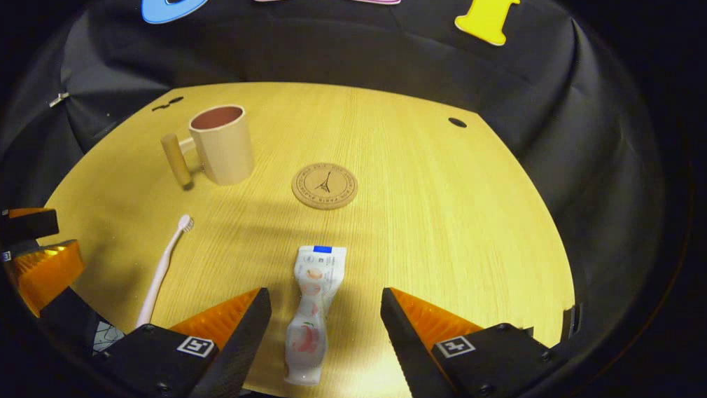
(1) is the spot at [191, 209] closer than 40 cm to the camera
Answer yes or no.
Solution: yes
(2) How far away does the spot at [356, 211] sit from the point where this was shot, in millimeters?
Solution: 280
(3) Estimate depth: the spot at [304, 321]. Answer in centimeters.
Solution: 15.2
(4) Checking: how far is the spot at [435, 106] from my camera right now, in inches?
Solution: 24.7
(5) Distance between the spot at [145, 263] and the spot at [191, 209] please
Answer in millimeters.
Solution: 109
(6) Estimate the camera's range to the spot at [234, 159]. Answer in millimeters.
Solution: 255
